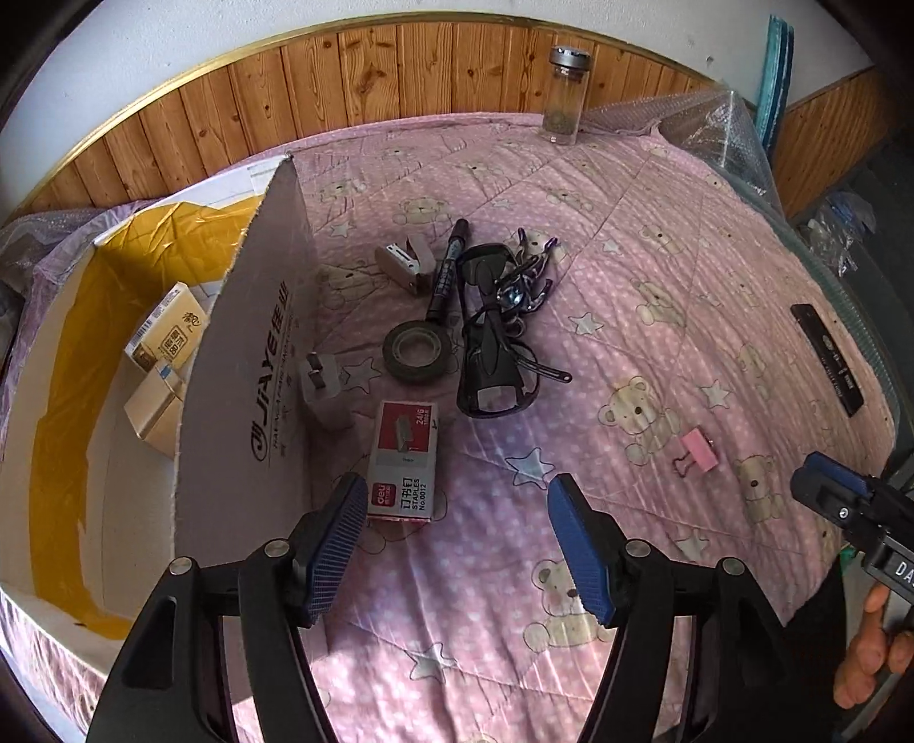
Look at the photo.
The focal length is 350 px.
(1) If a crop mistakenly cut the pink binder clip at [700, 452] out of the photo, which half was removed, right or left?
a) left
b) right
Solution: b) right
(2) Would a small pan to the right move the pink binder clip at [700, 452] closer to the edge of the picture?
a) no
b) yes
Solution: a) no
